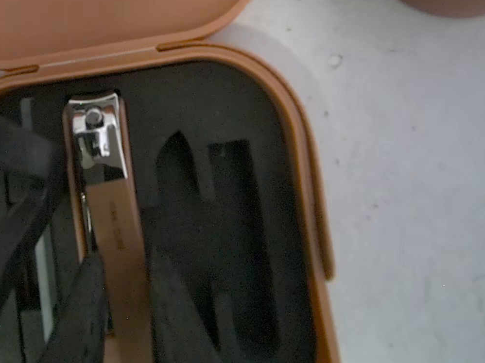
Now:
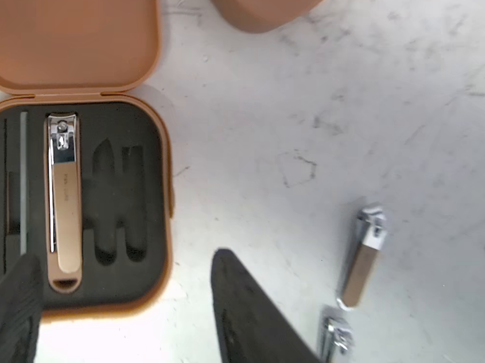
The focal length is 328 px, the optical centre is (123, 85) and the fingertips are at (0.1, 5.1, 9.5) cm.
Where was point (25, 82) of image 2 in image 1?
[22, 47]
